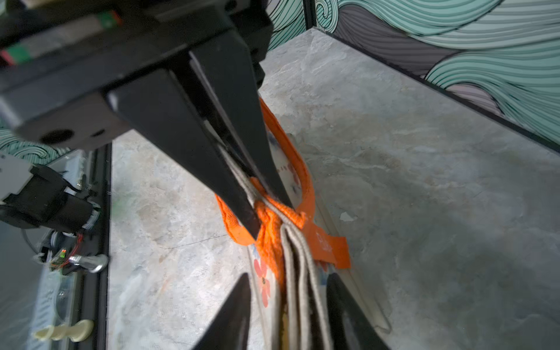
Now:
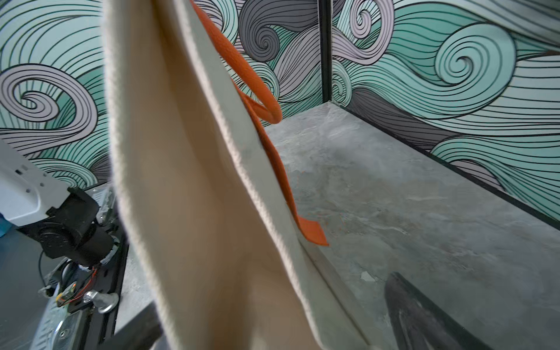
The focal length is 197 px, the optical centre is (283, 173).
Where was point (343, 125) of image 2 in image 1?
[328, 56]
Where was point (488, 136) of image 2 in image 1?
[490, 50]
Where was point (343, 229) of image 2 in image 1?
[324, 172]
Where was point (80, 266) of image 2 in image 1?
[64, 233]
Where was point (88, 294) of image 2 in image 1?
[73, 259]
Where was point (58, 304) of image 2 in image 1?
[51, 269]
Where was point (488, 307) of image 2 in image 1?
[463, 235]
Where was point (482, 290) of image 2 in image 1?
[460, 220]
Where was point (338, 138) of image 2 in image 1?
[322, 72]
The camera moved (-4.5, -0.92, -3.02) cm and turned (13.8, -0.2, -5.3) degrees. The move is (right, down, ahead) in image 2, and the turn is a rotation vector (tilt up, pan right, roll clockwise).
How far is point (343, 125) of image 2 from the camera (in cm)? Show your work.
Match in image 1: (328, 56)
Lens distortion: small, but non-square pixels can throw off triangulation
Depth by eye ~ 66.5 cm
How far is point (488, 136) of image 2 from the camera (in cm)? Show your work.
Match in image 1: (490, 50)
Lens distortion: small, but non-square pixels can throw off triangulation
Depth by eye ~ 39.9 cm
